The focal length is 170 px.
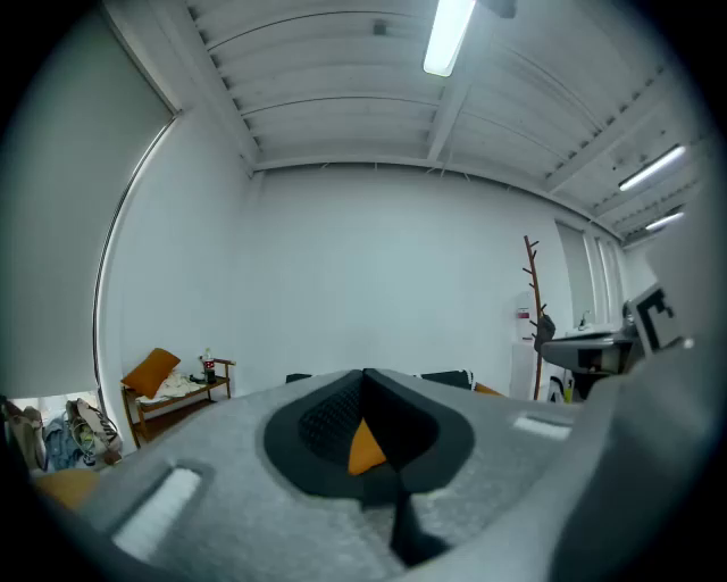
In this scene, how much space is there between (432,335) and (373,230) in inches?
42.41

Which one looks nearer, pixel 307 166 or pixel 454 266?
pixel 454 266

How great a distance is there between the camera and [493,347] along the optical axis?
1.35 meters

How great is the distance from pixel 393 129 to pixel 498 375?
8.585ft

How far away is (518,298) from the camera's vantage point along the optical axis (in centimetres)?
140.0

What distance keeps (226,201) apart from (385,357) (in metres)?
2.01

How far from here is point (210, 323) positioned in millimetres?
1153

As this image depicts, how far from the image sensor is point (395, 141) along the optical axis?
1.45 metres

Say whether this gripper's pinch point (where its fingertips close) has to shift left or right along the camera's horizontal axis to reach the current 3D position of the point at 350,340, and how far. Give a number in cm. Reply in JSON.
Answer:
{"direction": "left", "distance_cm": 11.0}

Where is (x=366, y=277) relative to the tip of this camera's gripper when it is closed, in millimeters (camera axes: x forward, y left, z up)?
(1346, -21, 139)

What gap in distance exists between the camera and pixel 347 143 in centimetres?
148.4

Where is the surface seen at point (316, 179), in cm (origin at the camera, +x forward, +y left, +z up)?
(164.0, 50.2, 117.8)

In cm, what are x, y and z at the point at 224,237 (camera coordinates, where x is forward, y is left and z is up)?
(130.1, 128.0, 47.1)

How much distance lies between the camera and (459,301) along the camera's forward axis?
1.43 meters

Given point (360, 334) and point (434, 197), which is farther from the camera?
point (434, 197)

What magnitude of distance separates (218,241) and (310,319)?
1.10 meters

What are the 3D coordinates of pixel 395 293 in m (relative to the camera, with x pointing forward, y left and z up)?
(1.434, -0.279, -0.050)

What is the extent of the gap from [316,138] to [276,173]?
2.052ft

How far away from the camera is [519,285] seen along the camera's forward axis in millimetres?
1457

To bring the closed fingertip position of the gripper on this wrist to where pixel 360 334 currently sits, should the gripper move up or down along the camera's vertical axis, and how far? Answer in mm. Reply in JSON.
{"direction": "down", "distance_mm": 331}

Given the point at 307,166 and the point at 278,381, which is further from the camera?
the point at 307,166

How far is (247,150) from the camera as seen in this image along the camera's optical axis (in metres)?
1.27

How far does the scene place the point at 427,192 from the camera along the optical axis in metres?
1.62

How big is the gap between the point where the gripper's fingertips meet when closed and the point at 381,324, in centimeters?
131.0

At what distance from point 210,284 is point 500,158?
329.8cm
